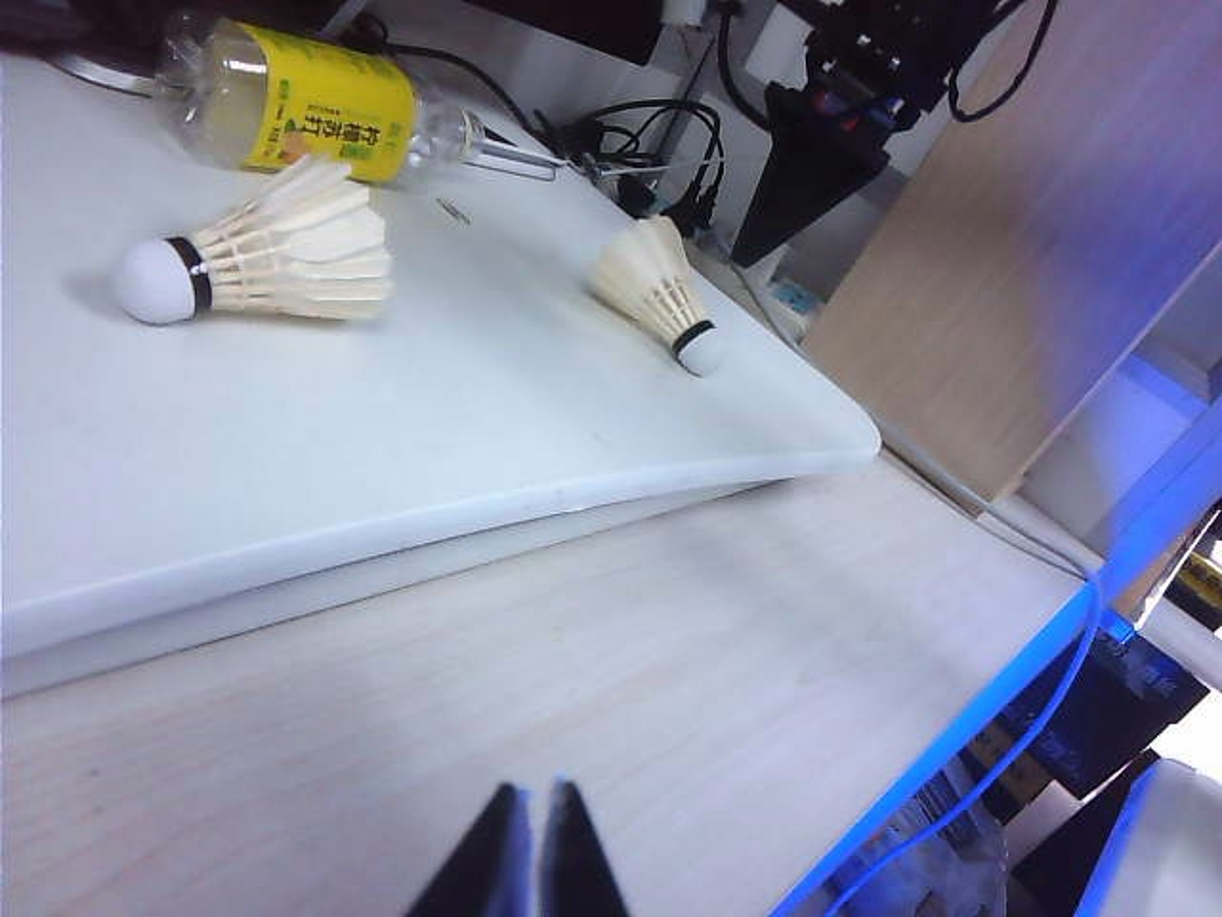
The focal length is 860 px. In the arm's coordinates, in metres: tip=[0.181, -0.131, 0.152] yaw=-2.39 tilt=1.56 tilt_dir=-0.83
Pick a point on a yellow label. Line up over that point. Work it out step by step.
Yellow label: pixel (340, 104)
Where the gripper would land: below the image
Offset right in the image ≈ -0.128 m
Offset up in the image ≈ 0.387 m
Image right, in the arm's axes = (cos(yaw), sin(yaw)) = (cos(-2.39), sin(-2.39)) = (-0.731, -0.683)
Image up, in the arm's axes = (-sin(yaw), cos(yaw)) = (0.683, -0.731)
Move = offset right * image right + offset up * image up = -0.128 * (-0.731, -0.683) + 0.387 * (0.683, -0.731) = (0.358, -0.195) m
Target = tip + move = (0.181, -0.131) + (0.358, -0.195) = (0.539, -0.326) m
Distance to move = sqrt(0.358^2 + (-0.195)^2) = 0.408 m
Lined up before moving (within 0.02 m)? 0.408 >= 0.02, so no
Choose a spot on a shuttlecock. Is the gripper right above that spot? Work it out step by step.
Shuttlecock: pixel (298, 249)
Where the gripper would land: below the image
Offset right in the image ≈ -0.094 m
Offset up in the image ≈ 0.237 m
Image right, in the arm's axes = (cos(yaw), sin(yaw)) = (cos(-2.39), sin(-2.39)) = (-0.731, -0.683)
Image up, in the arm's axes = (-sin(yaw), cos(yaw)) = (0.683, -0.731)
Move = offset right * image right + offset up * image up = -0.094 * (-0.731, -0.683) + 0.237 * (0.683, -0.731) = (0.231, -0.109) m
Target = tip + move = (0.181, -0.131) + (0.231, -0.109) = (0.412, -0.240) m
Distance to move = sqrt(0.231^2 + (-0.109)^2) = 0.255 m
Lined up (within 0.02 m)? 0.255 >= 0.02, so no
